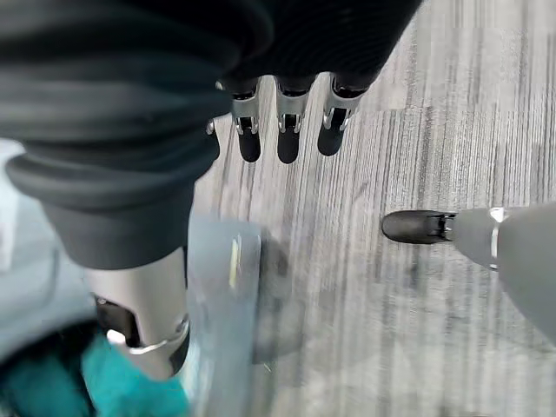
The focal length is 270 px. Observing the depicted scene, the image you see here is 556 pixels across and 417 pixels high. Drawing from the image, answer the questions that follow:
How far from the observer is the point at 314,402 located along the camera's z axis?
596mm

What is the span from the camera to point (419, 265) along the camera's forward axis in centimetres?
54.2

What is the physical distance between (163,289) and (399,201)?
0.58 metres

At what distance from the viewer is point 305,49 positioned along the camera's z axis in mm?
68

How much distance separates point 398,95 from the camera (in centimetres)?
58.3

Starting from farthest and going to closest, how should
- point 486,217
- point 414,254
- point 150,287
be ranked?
point 414,254, point 486,217, point 150,287

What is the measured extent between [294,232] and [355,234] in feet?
0.45

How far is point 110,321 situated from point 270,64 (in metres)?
0.08

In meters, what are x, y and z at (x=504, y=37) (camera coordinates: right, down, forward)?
(0.463, -0.356, 0.518)

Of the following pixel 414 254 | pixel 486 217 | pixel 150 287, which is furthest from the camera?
pixel 414 254

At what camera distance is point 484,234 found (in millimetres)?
299

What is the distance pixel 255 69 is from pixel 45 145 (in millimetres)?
52

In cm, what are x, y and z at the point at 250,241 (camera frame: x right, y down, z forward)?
(-2.9, 4.1, 56.6)

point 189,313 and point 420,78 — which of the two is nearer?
point 189,313

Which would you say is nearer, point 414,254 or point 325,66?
point 325,66

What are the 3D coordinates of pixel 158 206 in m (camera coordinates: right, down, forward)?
(-0.023, -0.003, 0.059)

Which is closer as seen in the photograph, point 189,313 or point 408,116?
point 189,313

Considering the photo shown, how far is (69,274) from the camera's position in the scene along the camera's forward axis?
0.27m

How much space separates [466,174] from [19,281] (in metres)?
0.68

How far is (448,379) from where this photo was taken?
0.51 meters

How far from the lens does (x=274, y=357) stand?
0.64 meters

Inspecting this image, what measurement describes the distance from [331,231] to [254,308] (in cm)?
23.9

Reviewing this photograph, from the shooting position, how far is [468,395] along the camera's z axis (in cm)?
50.0
